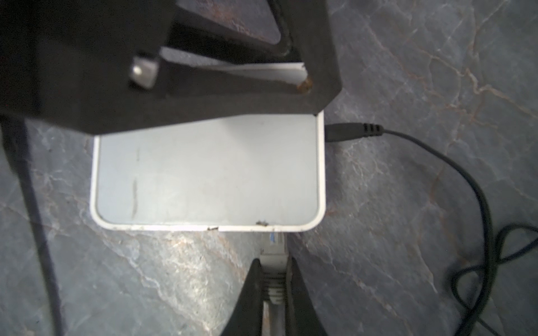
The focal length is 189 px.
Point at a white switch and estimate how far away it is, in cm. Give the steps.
Pixel: (208, 174)
Endpoints: (92, 183), (324, 177)
Span in pixels = √((324 - 92)² + (183 - 177)²) = 232 px
Physical span ≈ 10.3 cm
Distance from the camera = focal length × physical span / span in pixels = 189 × 10.3 / 232 = 8.4 cm
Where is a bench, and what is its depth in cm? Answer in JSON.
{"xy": [408, 73], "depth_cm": 10.6}
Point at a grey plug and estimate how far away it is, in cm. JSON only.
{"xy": [273, 247], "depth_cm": 8.6}
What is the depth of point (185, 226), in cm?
8.1
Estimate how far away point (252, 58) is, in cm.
8.5
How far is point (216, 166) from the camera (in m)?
0.083
